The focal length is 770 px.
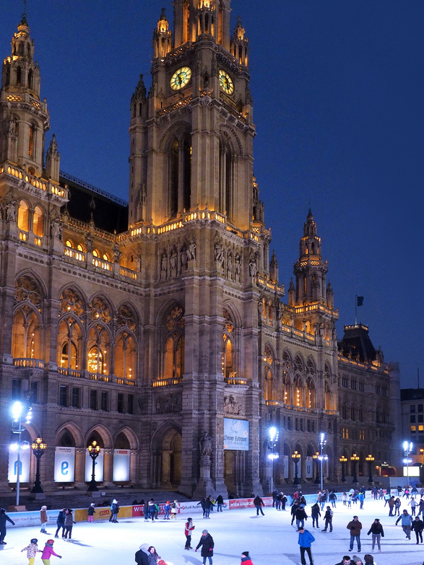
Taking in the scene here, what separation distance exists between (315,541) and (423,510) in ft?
38.9

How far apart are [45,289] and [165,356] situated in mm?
16879

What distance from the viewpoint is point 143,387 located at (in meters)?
77.1

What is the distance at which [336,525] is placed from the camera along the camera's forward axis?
48683 millimetres

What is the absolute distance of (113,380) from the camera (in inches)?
2897

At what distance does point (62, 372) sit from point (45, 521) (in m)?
30.0

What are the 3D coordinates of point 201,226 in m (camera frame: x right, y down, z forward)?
(-1.02, -5.62, 77.14)

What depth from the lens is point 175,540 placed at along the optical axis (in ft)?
122

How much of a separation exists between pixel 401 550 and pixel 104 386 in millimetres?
41797

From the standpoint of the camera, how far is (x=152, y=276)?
7978cm

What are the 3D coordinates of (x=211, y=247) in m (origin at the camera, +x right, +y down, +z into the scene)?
(-0.07, -3.50, 76.99)

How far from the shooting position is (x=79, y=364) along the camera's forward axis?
70.4m

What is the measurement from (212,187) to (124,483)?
30.5 metres

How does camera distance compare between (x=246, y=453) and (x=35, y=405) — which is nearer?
(x=35, y=405)

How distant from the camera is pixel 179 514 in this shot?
56267mm

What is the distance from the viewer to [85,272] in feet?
235

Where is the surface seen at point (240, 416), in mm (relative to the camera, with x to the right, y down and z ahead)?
(2917, 13519, 77975)

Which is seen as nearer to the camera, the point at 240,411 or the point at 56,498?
the point at 56,498

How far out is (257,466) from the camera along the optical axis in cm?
7828

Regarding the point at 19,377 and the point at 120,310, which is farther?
the point at 120,310

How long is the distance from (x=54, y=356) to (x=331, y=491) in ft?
95.6
